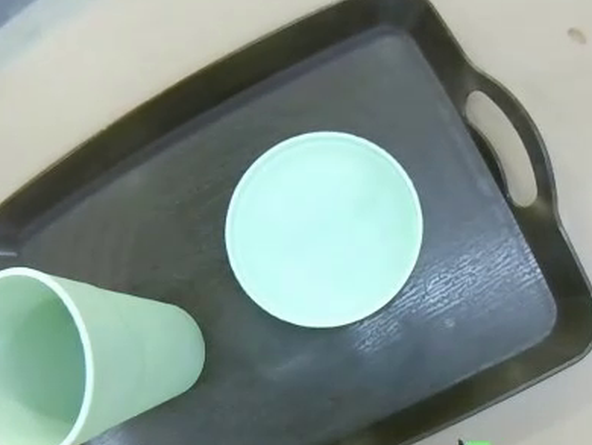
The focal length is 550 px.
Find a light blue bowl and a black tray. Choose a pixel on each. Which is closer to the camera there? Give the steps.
Light blue bowl: at (322, 214), depth ≈ 32.0 cm
Black tray: at (292, 407), depth ≈ 36.6 cm
Compare the depths: 32.0 < 36.6
Closer: light blue bowl
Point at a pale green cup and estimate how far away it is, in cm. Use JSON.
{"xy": [59, 359], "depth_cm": 29.3}
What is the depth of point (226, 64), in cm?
35.6
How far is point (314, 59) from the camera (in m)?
0.373
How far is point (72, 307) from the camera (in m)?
0.211
